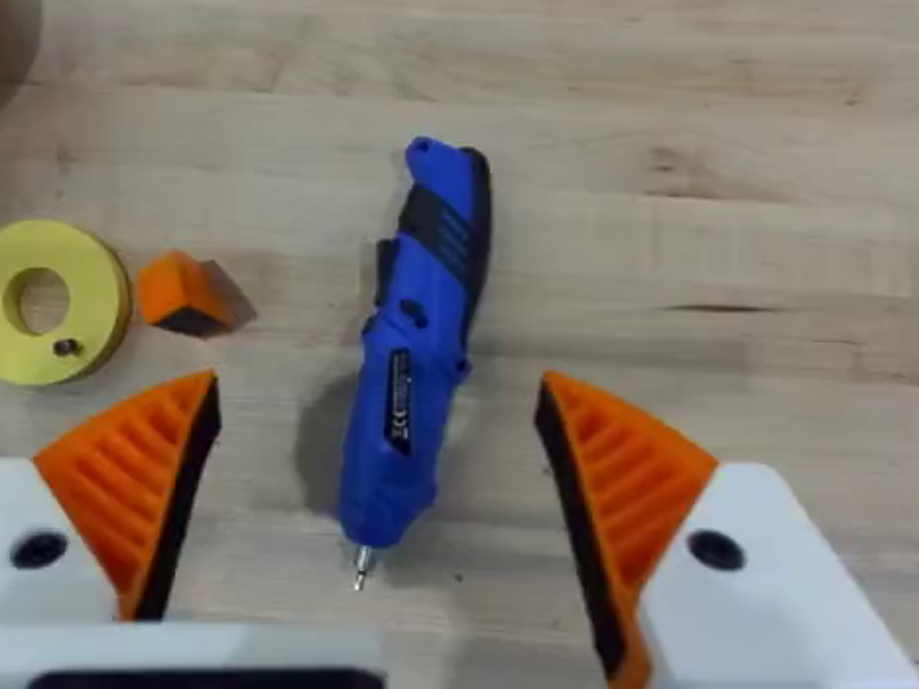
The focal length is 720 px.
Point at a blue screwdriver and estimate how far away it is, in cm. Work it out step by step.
Position in the image: (412, 355)
Edge pixels: (379, 547), (452, 146)
Size in pixels = √((452 − 379)² + (547 − 146)²) = 408 px
Real size ≈ 20.0 cm
Distance = focal length × real size ÷ size in pixels = 720 × 20.0 ÷ 408 = 35.3 cm
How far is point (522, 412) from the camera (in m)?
0.384
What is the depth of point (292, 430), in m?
0.390
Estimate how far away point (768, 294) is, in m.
0.381
